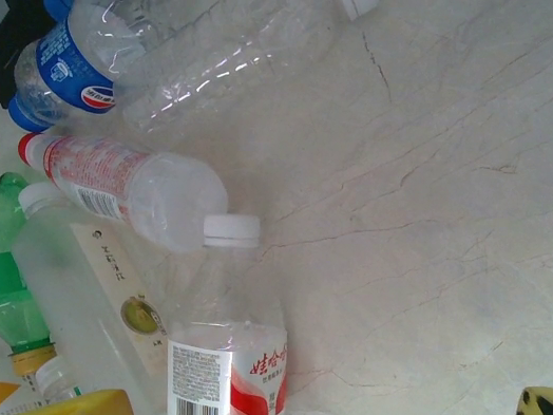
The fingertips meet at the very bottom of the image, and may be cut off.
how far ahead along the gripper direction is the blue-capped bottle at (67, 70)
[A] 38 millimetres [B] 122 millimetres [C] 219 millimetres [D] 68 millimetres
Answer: C
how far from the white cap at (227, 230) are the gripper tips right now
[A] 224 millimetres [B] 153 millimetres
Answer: B
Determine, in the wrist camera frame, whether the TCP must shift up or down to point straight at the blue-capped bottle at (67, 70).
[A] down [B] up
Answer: B
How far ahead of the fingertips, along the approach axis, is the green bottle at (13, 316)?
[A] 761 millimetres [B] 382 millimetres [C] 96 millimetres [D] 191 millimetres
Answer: D
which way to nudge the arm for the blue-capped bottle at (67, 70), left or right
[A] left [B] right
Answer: A
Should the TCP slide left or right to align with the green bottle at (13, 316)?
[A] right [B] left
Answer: B
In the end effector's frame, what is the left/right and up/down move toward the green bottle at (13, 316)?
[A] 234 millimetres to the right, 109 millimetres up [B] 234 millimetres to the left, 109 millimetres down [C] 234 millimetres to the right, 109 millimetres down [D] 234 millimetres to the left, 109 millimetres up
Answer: B
